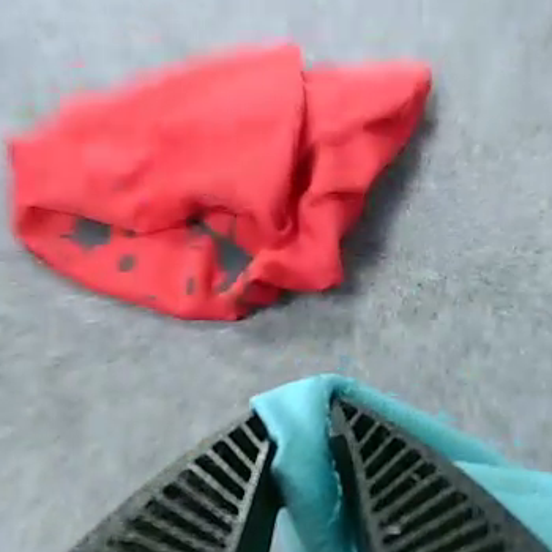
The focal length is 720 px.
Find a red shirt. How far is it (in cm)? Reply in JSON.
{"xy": [215, 177], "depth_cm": 32.7}
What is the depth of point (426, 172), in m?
0.374
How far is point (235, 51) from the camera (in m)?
0.418
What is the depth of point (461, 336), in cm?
33.7
